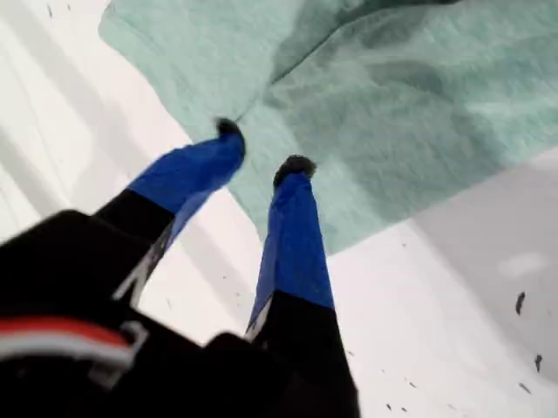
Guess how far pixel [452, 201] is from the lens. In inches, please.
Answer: 8.7 in
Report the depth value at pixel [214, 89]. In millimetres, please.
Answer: 268 mm
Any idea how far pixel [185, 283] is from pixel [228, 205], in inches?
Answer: 4.3 in
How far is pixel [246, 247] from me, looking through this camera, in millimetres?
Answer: 321 mm
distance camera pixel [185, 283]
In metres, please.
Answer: 0.384 m
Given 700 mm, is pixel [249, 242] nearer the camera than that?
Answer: yes
